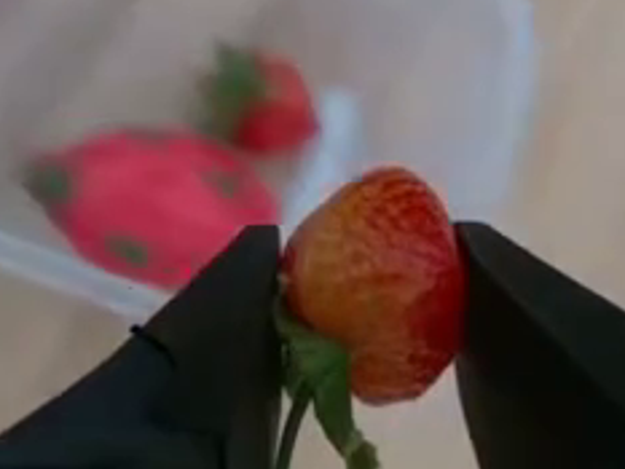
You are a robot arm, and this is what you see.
(1) the small orange-red strawberry at (374, 272) broader than 0.3 inches
Solution: yes
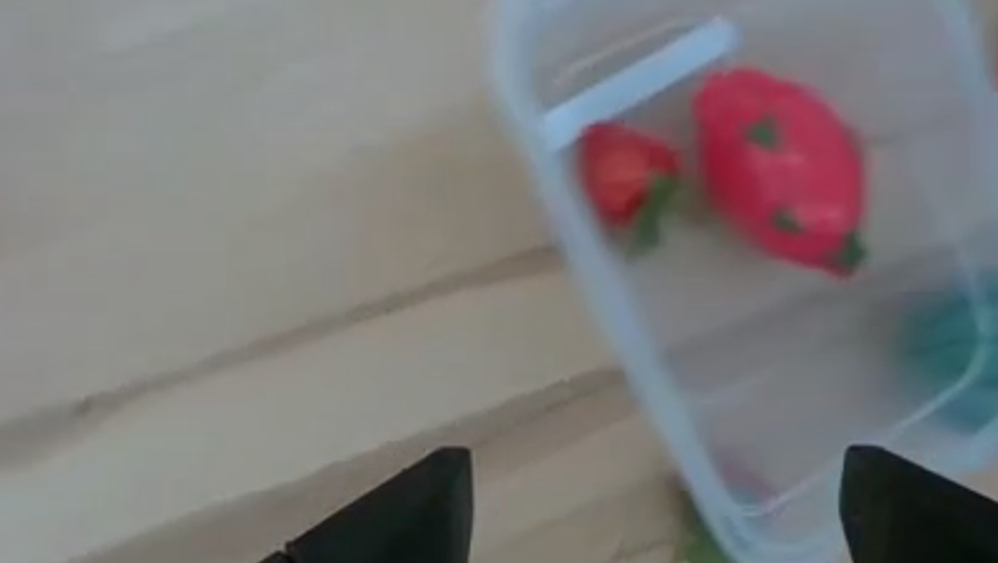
(2) the red strawberry at (780, 153) broader than 4 inches
Solution: no
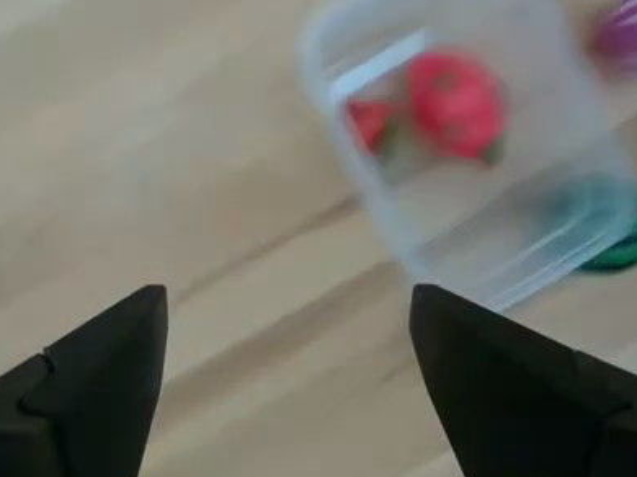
(3) the red fruit at (458, 103) broader than 2.5 inches
Solution: no
